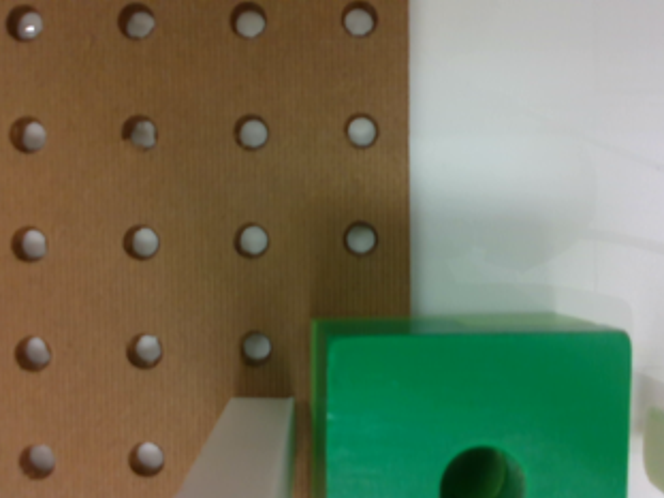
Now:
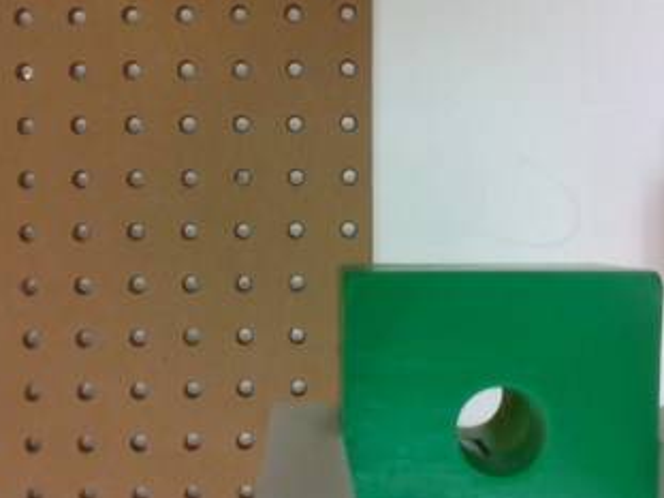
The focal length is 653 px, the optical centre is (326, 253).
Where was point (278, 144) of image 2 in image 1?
[215, 63]
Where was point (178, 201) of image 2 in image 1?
[6, 183]
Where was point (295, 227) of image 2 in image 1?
[252, 236]
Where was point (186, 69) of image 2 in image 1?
out of view
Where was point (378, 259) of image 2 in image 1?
[423, 300]
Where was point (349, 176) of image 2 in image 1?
[361, 130]
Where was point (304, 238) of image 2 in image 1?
[270, 258]
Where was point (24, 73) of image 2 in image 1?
out of view
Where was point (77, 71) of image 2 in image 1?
out of view
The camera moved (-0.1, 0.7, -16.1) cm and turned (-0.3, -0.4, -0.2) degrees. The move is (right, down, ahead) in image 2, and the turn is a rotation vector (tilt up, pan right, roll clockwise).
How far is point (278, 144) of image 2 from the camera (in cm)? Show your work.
Same point in image 1: (215, 63)
Lens distortion: small
With the camera's turn undone = (215, 63) rotated by (0.3, 0.4, 0.2) degrees = (220, 59)
Disparity in y = 59 - 144 = -85 px
Pixels from centre = 59 - 253 = -194 px
Depth = (focal length * move down - pixels from centre * move ahead) / disparity = (653 * 0.7 - (-194) * (-16.1)) / (-85) = (457.1 - 3123.4) / (-85) = -2666.3 / (-85) = 31.4 cm
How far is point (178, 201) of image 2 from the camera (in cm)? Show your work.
Same point in image 1: (6, 183)
Lens distortion: small
With the camera's turn undone = (6, 183) rotated by (0.3, 0.4, 0.2) degrees = (12, 179)
Disparity in x = 12 - 178 = -166 px
Pixels from centre = 12 - 326 = -314 px
Depth = (focal length * move right - pixels from centre * move ahead) / disparity = (653 * (-0.1) - (-314) * (-16.1)) / (-166) = (-65.3 - 5055.4) / (-166) = -5120.7 / (-166) = 30.8 cm
